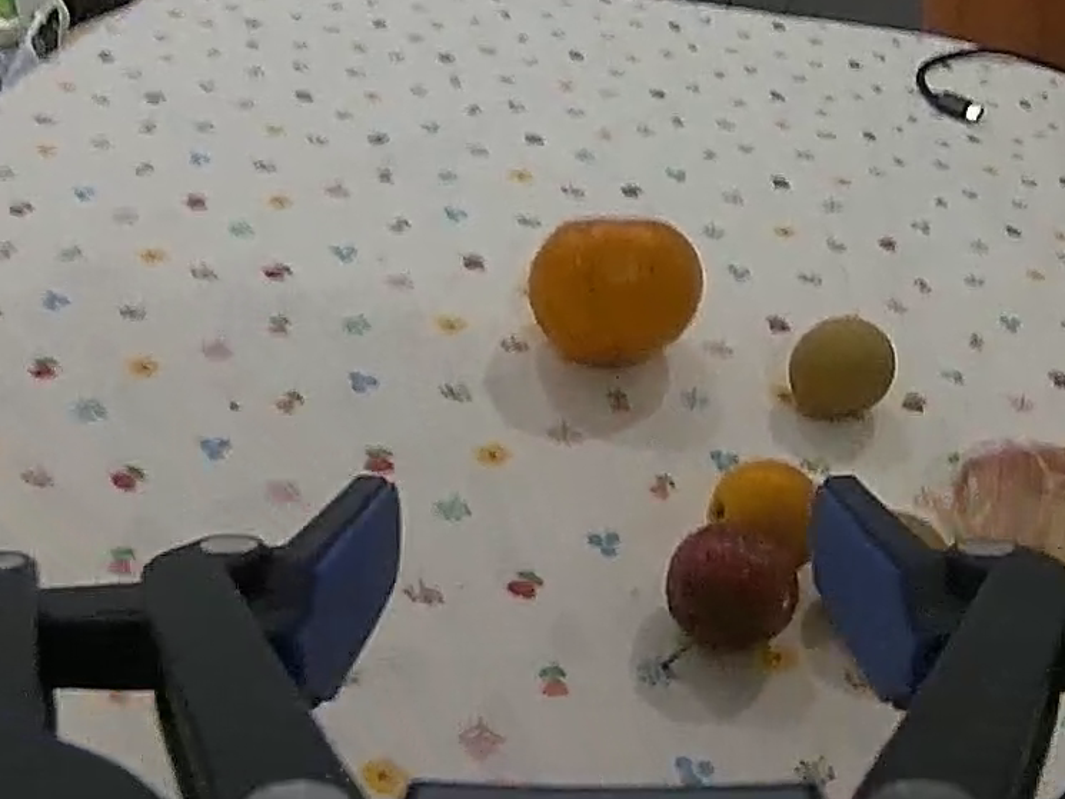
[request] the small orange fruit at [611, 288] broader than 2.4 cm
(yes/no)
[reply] Yes.
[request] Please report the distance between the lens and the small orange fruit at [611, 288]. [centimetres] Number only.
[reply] 26.0
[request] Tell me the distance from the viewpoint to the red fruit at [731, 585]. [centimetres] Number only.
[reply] 19.2
